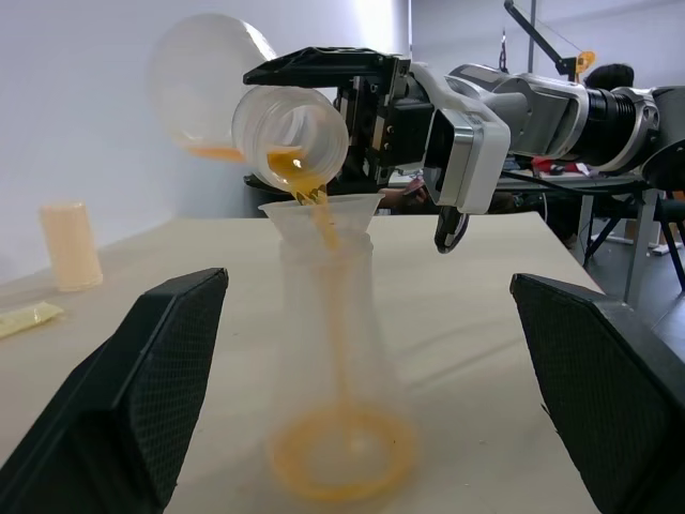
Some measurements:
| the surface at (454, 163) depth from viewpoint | 0.187 m |
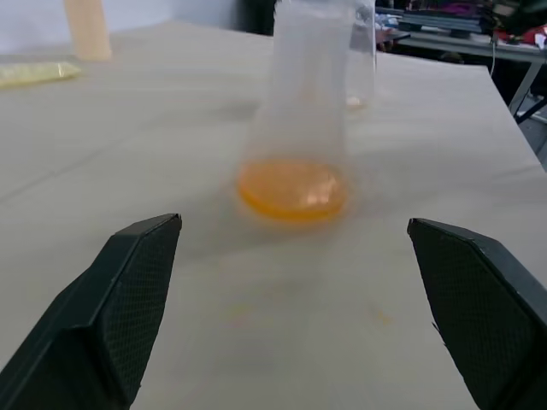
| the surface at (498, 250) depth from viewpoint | 0.072 m |
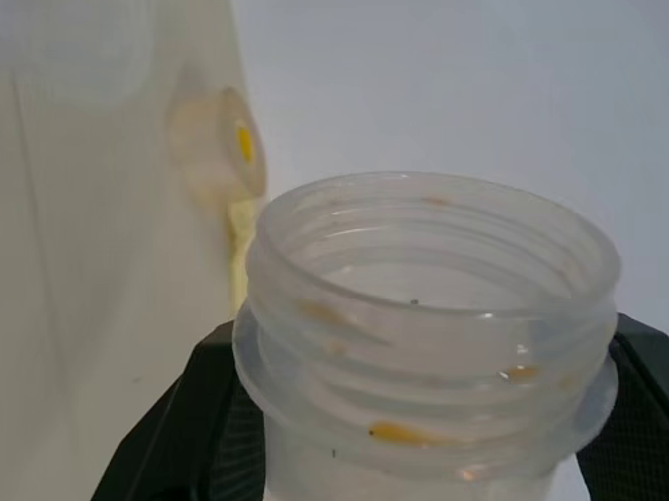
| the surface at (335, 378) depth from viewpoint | 0.065 m |
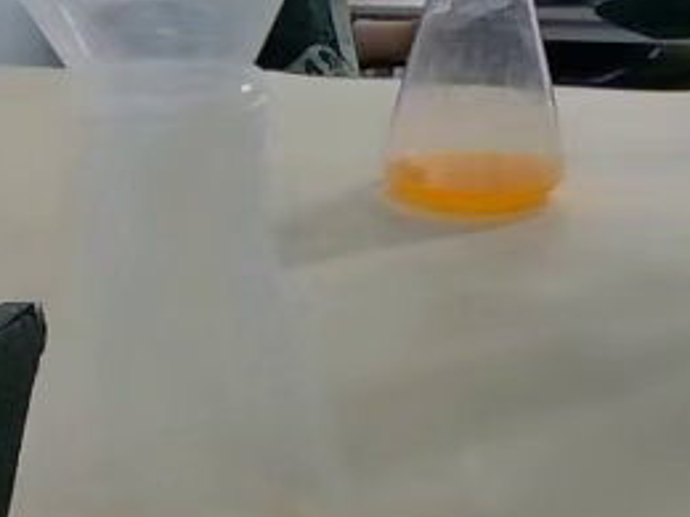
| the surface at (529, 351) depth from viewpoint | 0.374 m |
